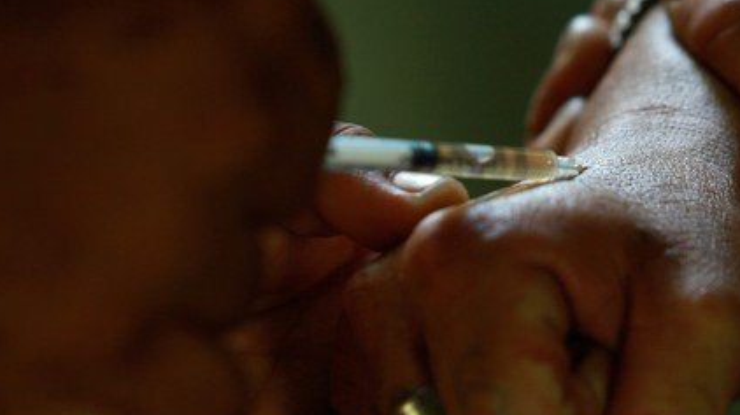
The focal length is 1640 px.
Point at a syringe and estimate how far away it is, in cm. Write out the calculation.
Position in the image: (449, 158)
Edge pixels: (328, 151), (584, 168)
Span in the image = √((584 - 328)² + (168 - 151)²) = 257 px
True span ≈ 6.8 cm
Depth = focal length × true span / span in the image = 1640 × 6.8 / 257 = 43.4 cm
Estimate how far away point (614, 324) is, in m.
0.401
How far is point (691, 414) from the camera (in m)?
0.385
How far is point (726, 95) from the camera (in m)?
0.530
